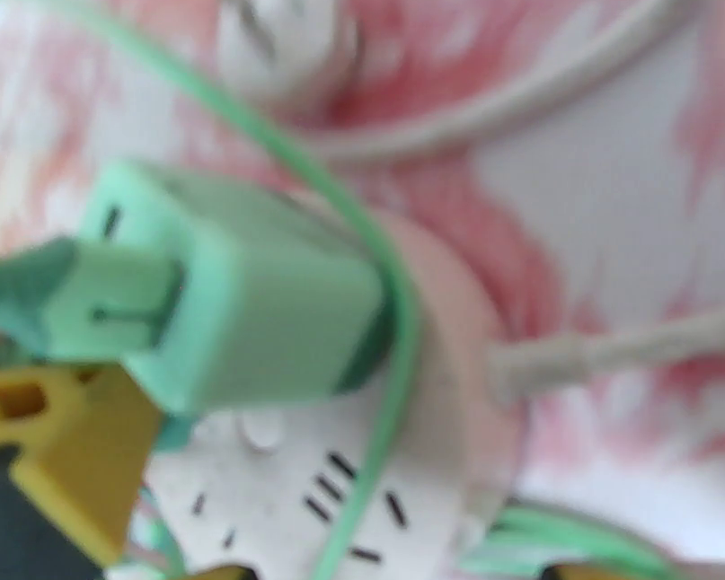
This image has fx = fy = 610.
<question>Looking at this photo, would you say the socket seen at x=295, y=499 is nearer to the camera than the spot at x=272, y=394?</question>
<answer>no</answer>
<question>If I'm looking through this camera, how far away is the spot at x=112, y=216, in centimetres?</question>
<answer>8.6 centimetres</answer>
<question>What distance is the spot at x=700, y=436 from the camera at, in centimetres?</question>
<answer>10.1 centimetres</answer>
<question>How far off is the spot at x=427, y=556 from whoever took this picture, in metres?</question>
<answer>0.105 metres</answer>
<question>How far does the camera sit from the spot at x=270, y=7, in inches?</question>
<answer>5.4 inches</answer>
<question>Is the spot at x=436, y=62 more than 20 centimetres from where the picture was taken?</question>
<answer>no</answer>
